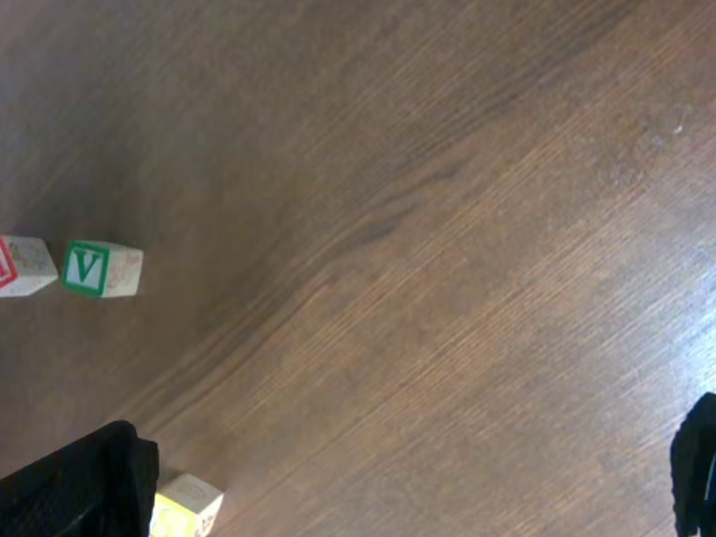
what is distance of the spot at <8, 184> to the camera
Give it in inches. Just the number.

14.1

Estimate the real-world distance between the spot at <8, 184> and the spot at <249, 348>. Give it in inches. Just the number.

8.2

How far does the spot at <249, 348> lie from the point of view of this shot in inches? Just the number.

12.4

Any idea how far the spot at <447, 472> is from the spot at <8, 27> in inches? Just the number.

16.3

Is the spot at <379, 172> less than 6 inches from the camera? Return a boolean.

false

